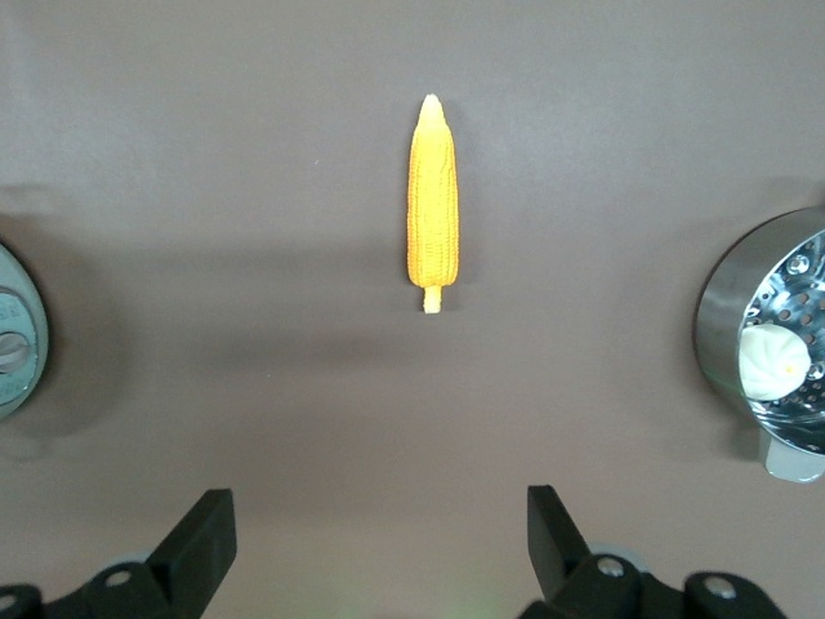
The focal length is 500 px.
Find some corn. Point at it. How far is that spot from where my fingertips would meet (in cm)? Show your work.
Where the fingertips would meet: at (382, 493), depth ≈ 16.4 cm
Corn: at (433, 187), depth ≈ 46.5 cm
Forward = object depth − fingertip depth = 46.5 − 16.4 = 30.1 cm
Right of the fingertips ≈ 2.8 cm
Down from the fingertips ≈ -17.5 cm
Distance = √(forward² + right² + down²) = √(30.1² + 2.8² + (-17.5)²) = 34.9 cm
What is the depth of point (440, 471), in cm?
58.2
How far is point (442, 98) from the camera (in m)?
0.485
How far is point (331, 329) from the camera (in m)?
0.546
